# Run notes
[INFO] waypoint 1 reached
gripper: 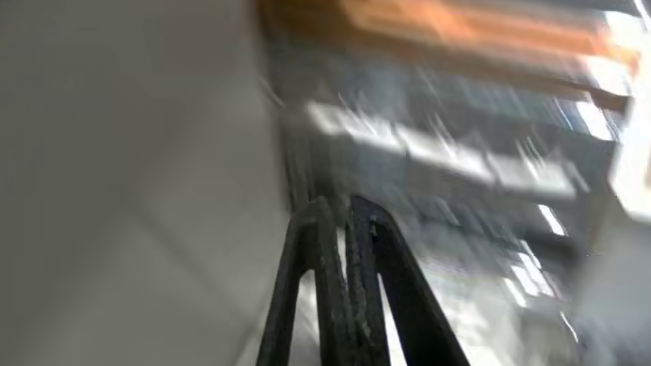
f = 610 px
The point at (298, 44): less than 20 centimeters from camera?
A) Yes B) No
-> B) No
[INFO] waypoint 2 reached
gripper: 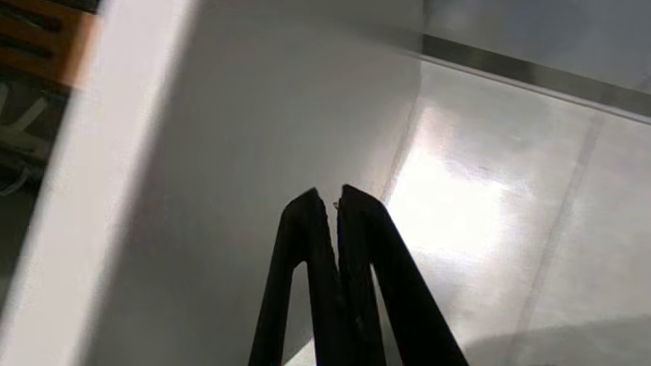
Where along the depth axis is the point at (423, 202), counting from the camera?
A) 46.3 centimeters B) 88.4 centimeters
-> B) 88.4 centimeters
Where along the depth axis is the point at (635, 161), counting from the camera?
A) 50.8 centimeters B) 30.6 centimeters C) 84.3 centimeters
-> C) 84.3 centimeters
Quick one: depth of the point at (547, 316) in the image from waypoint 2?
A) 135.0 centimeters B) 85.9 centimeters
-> B) 85.9 centimeters
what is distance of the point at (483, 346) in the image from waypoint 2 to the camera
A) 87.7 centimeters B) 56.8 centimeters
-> A) 87.7 centimeters
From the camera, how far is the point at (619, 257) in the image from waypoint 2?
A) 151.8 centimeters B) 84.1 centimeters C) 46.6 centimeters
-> B) 84.1 centimeters
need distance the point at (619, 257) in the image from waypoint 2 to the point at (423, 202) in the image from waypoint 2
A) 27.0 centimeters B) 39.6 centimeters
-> A) 27.0 centimeters
